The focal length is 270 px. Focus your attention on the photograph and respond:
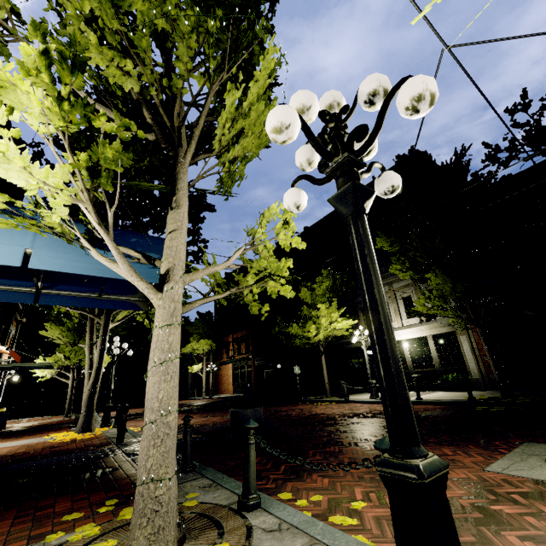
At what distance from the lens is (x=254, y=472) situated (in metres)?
3.17

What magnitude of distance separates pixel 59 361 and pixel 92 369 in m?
9.65

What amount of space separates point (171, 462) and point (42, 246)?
338 cm

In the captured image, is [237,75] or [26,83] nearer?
[26,83]

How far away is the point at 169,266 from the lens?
3.39 metres

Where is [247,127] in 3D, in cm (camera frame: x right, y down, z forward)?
(-42, -240, 450)

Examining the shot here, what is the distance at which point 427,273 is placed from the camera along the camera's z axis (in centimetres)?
1244

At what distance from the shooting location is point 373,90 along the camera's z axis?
1.99m

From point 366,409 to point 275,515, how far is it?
9.98m

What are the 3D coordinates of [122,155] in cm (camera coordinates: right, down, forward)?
(-142, -110, 257)

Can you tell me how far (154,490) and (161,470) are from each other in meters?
0.15

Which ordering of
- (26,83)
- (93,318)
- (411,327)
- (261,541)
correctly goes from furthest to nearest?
1. (411,327)
2. (93,318)
3. (261,541)
4. (26,83)

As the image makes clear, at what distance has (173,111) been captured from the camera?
4.25 metres

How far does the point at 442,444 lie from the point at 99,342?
1177cm

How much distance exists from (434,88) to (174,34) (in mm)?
3512

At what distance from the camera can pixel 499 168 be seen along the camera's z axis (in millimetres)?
10953

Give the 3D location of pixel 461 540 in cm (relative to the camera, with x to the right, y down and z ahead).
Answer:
(168, 238, 243)

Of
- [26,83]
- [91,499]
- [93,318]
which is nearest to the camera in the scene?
[26,83]

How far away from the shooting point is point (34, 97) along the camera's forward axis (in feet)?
7.10

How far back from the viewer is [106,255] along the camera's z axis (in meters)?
4.27

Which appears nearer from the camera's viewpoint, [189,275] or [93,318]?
[189,275]

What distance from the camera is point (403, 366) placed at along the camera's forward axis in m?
16.6

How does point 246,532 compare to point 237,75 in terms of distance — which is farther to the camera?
point 237,75
